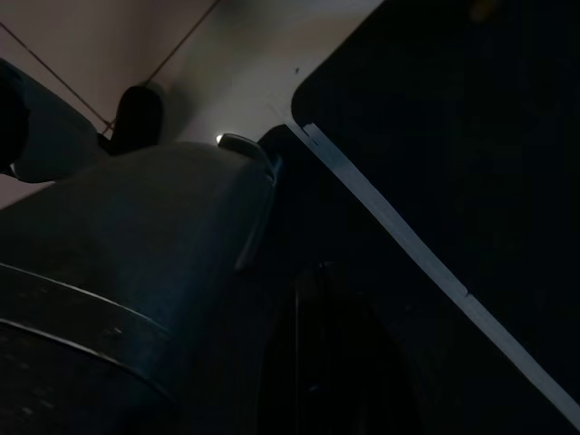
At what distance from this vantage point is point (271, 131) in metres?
0.561

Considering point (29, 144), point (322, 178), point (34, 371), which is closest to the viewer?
point (34, 371)

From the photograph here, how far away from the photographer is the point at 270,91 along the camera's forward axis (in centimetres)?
59.3

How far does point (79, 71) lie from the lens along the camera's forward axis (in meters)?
0.600

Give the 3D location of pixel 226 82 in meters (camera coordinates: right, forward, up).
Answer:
(-0.104, 0.593, 0.210)

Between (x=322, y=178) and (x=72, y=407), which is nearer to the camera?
(x=72, y=407)

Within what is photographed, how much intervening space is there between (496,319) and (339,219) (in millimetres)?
297

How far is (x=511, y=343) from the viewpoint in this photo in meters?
0.575

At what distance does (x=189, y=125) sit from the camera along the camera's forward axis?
1.980ft

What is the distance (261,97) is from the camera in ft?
1.949

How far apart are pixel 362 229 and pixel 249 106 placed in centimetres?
26.7

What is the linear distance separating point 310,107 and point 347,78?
0.071 metres

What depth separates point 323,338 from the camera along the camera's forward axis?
3.09 inches

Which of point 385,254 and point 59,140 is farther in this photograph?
point 385,254

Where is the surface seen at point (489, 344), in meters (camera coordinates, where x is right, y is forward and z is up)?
(0.312, 0.574, -0.206)

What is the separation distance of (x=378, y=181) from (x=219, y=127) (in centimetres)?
26.9

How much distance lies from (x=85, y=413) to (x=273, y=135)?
47.4 cm

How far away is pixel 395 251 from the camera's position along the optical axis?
0.564 metres

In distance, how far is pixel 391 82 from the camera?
55.9 centimetres

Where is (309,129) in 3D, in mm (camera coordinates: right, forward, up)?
(29, 564, 129)

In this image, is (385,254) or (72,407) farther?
(385,254)

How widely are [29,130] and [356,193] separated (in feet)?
1.355

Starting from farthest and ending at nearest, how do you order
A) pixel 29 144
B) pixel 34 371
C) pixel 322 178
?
pixel 322 178 → pixel 29 144 → pixel 34 371
